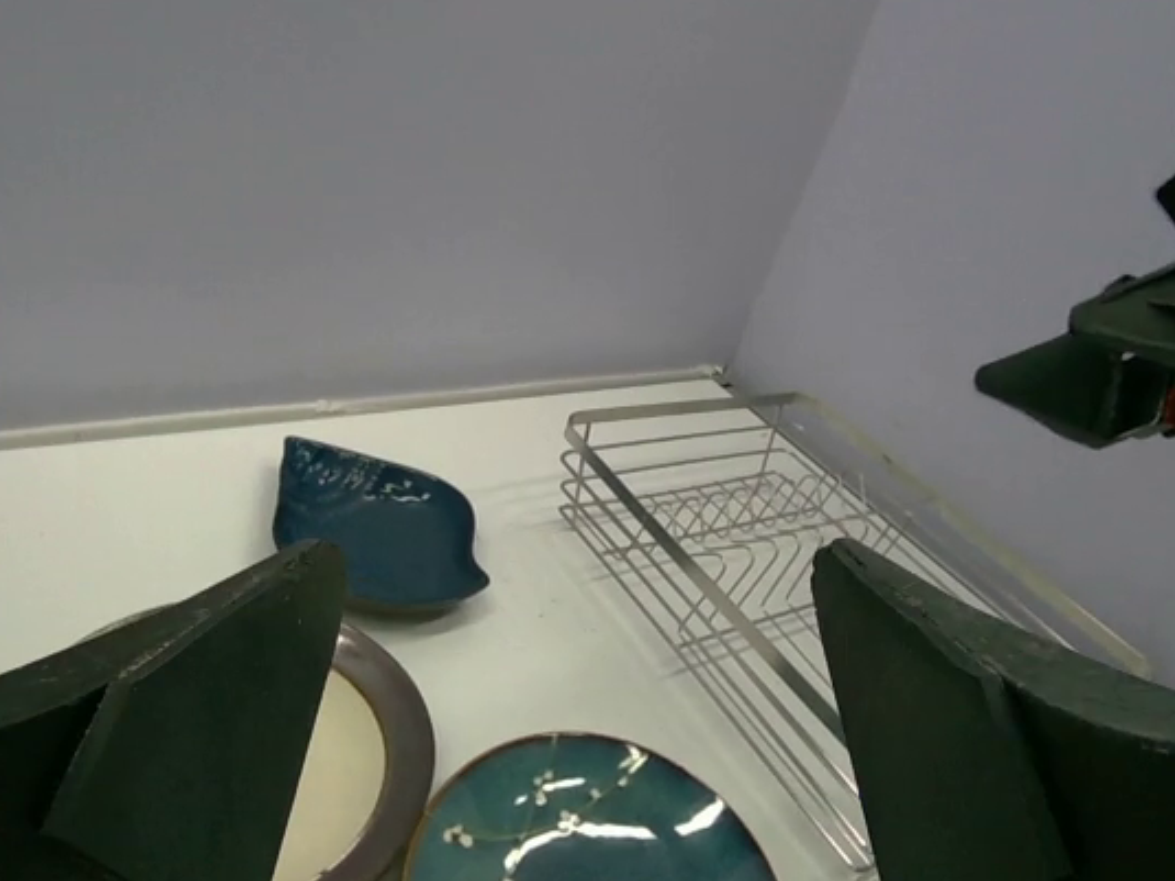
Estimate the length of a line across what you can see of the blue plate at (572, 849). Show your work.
Real size: about 20.2 cm
Edges: (409, 851), (758, 851)
Size in pixels = 758 - 409 = 349 px
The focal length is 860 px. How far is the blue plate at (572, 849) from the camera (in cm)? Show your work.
Depth = focal length * real size / size in pixels = 860 * 20.2 / 349 = 49.8 cm
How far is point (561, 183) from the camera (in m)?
0.83
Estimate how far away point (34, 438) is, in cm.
66.2
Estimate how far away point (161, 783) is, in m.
0.09
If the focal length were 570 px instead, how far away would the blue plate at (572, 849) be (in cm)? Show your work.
Depth = focal length * real size / size in pixels = 570 * 20.2 / 349 = 33.0 cm
